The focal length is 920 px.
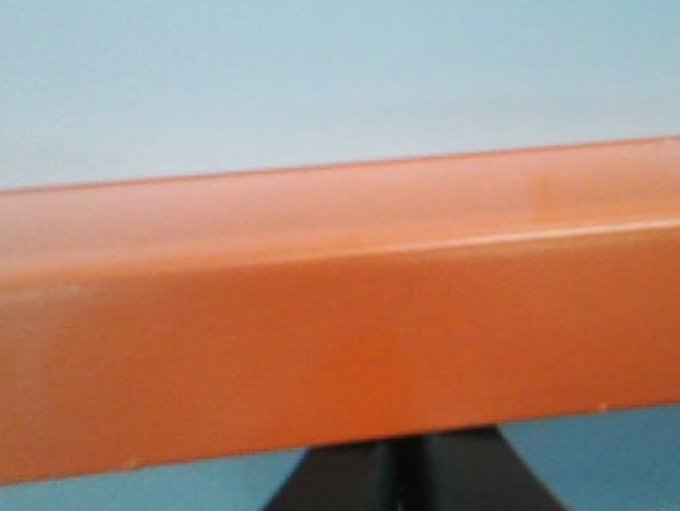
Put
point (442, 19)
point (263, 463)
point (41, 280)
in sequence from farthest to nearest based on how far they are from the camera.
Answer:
point (263, 463) > point (442, 19) > point (41, 280)

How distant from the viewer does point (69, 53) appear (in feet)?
0.365

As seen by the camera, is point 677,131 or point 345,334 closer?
point 345,334

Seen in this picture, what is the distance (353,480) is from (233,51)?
0.179 ft

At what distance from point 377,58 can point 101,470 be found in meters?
0.057

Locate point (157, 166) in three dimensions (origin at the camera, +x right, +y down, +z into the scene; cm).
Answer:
(-2.4, -1.2, 12.0)

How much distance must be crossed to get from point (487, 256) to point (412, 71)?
0.114 feet

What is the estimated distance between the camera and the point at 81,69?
11.3 cm

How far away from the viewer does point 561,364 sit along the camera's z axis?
9.3cm

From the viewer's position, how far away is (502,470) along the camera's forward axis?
8.7 centimetres

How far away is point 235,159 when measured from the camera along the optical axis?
0.396 feet

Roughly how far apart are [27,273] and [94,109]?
0.109 feet

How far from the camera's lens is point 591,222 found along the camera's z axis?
0.091 m

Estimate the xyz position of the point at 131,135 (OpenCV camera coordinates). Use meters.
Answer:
(-0.026, -0.015, 0.118)

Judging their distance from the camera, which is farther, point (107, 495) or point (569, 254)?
point (107, 495)

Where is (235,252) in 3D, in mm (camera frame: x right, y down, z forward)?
(-10, 0, 92)

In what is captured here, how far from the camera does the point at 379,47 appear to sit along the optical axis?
113mm

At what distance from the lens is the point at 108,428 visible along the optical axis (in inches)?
3.67

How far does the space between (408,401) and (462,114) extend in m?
0.044

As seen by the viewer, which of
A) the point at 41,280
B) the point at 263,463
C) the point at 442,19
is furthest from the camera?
the point at 263,463

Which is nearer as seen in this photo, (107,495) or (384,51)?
(384,51)

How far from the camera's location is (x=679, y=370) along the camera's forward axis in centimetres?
9.5

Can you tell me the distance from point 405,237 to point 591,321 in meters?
0.021
